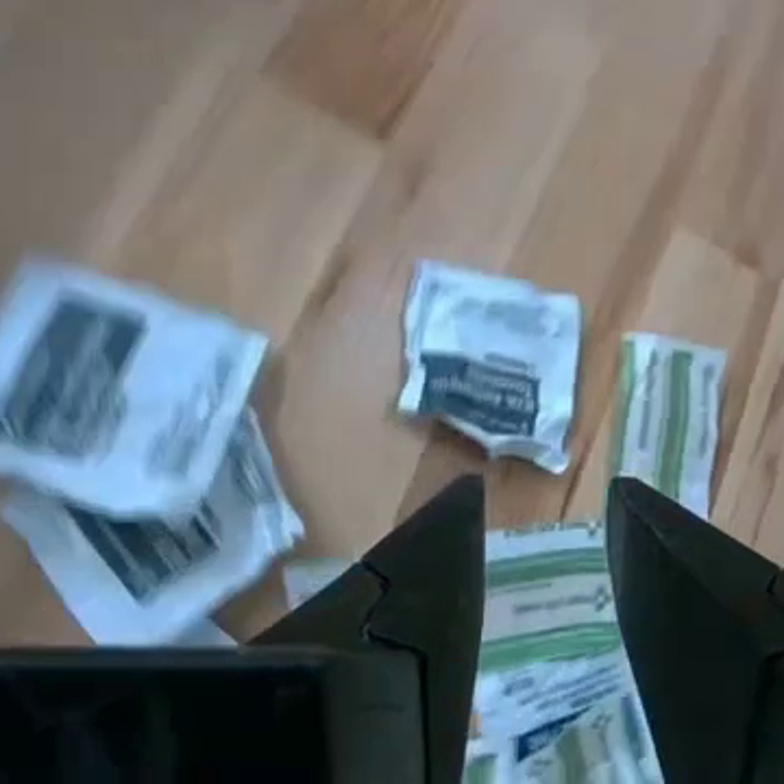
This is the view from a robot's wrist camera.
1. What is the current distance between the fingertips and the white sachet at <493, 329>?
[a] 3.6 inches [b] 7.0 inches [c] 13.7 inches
a
